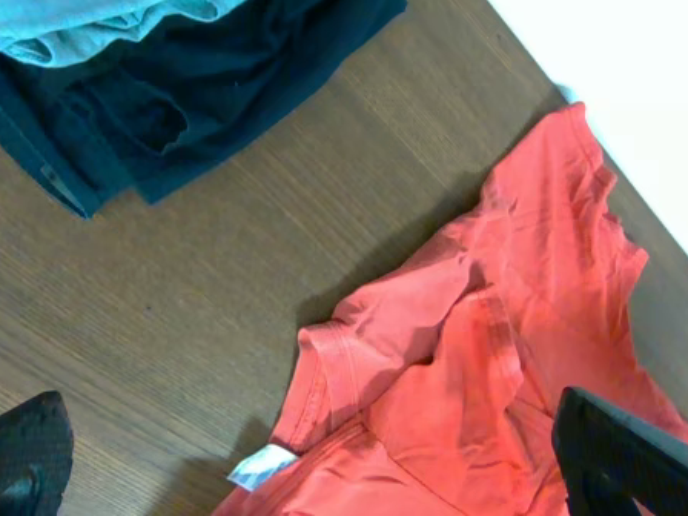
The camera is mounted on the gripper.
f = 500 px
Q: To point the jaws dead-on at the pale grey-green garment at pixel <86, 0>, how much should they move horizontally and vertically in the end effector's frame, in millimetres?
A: left: 104 mm; up: 71 mm
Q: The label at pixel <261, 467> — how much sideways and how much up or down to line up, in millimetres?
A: left: 34 mm; down: 198 mm
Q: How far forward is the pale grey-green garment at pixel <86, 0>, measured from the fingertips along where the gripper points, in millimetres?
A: ~180 mm
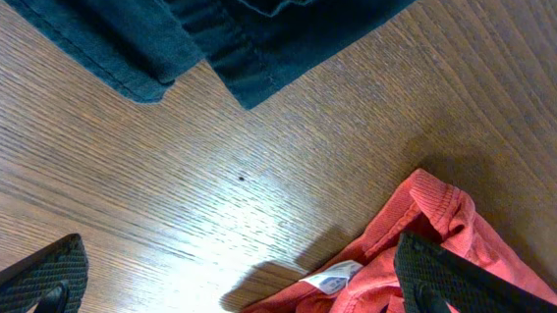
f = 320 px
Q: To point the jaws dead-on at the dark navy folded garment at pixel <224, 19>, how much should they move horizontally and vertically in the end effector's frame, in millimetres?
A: left: 4 mm; up: 63 mm
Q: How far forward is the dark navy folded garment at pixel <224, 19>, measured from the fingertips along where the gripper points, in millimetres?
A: ~17 mm
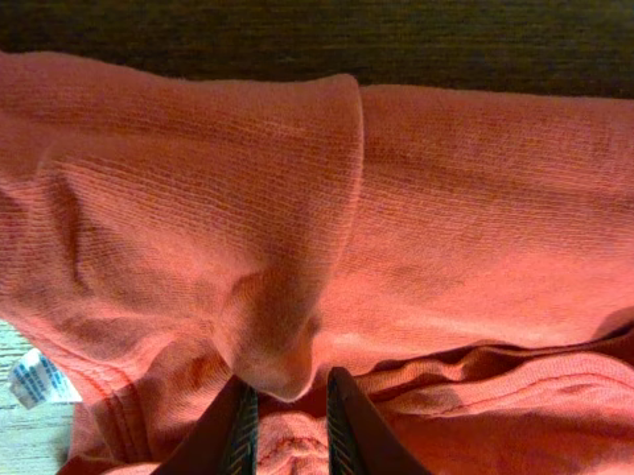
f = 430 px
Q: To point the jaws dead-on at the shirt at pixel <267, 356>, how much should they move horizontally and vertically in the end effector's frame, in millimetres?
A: left: 4 mm; up: 15 mm
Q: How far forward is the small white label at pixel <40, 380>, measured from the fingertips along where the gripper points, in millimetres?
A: ~14 mm
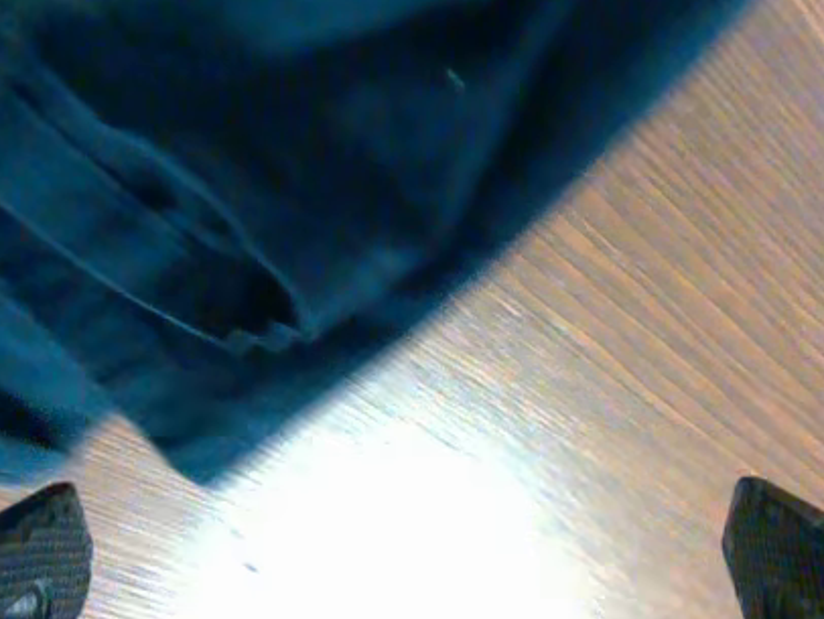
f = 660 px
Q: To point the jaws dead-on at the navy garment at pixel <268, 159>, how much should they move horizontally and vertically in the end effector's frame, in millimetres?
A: left: 22 mm; up: 44 mm
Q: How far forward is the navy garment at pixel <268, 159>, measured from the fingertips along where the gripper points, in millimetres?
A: ~32 mm
